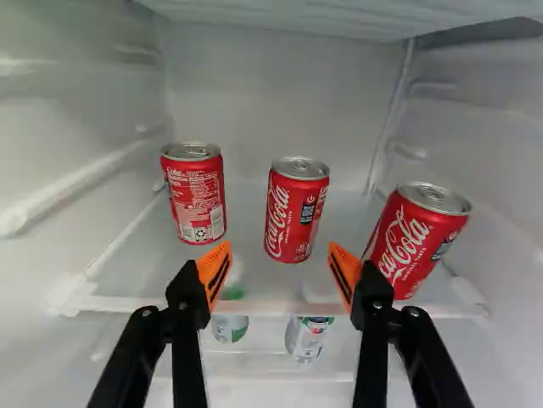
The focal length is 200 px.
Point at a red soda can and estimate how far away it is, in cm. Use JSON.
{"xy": [191, 165], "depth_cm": 18.1}
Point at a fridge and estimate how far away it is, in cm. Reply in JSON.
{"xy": [396, 93], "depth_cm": 32.6}
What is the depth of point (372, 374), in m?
0.09
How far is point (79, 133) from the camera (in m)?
0.18
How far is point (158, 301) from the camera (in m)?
0.18
